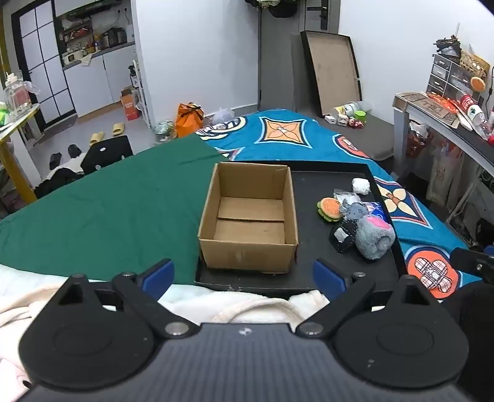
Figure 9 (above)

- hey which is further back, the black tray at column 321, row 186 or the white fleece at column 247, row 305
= black tray
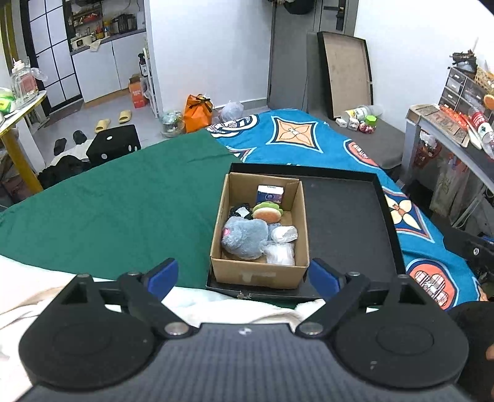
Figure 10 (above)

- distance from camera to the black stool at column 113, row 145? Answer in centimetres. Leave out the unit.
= 108.3
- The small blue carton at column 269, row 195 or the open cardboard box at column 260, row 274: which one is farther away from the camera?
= small blue carton
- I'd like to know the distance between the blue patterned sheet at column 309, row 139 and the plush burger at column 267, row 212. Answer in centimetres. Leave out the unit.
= 38.9
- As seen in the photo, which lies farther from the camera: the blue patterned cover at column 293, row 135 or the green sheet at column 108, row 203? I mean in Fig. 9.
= blue patterned cover
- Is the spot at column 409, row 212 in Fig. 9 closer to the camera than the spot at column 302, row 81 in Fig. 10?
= Yep.
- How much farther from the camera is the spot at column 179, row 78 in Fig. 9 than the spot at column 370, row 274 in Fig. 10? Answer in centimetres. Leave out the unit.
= 96.4
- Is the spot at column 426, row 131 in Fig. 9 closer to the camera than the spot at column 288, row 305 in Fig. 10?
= Nope.
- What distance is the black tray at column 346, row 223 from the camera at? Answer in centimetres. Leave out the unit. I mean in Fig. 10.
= 48.4
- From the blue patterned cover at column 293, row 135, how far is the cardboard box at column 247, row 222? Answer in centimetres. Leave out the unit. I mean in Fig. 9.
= 39.6
